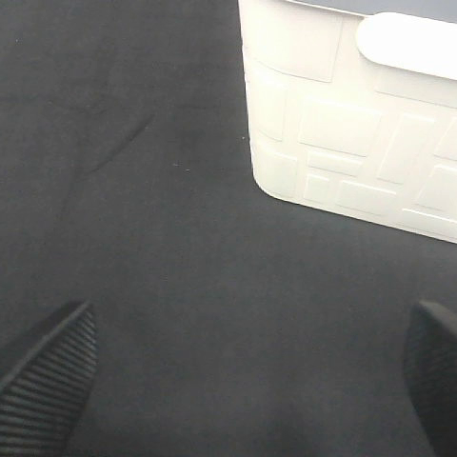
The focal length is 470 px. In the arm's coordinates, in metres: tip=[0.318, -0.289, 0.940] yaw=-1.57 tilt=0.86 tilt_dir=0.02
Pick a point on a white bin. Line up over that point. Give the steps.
White bin: pixel (407, 118)
Going straight down, the gripper lands at: (253, 416)
Error right in the picture ≈ 0.089 m
Error up in the picture ≈ 0.145 m
Picture right, in the arm's axes = (cos(yaw), sin(yaw)) = (cos(-1.57), sin(-1.57)) = (0.001, -1.000)
Picture up, in the arm's axes = (-sin(yaw), cos(yaw)) = (1.000, 0.001)
Move = error right · picture right + error up · picture up = 0.089 · (0.001, -1.000) + 0.145 · (1.000, 0.001) = (0.145, -0.089) m
Target = tip + move = (0.318, -0.289) + (0.145, -0.089) = (0.463, -0.378) m
Distance to move = √(0.145² + (-0.089)²) = 0.170 m
Lined up already (within 0.02 m)? 0.170 ≥ 0.02, so no
